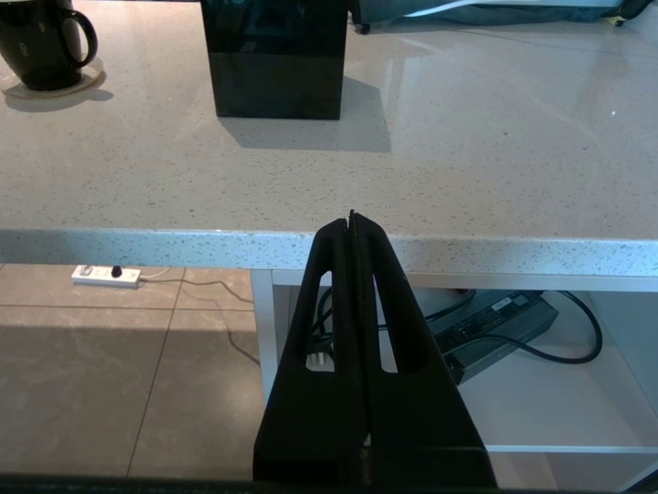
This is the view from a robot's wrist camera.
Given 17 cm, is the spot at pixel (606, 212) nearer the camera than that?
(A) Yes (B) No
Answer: (B) No
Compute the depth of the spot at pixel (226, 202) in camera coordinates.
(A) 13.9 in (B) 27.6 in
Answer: (A) 13.9 in
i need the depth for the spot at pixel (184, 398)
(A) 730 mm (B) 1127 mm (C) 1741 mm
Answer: (B) 1127 mm
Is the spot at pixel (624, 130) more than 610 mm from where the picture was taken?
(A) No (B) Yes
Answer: (A) No
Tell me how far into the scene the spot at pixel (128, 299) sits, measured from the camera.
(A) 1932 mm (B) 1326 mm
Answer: (B) 1326 mm
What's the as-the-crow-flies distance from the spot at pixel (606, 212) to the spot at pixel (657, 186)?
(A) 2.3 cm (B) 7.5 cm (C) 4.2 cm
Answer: (B) 7.5 cm
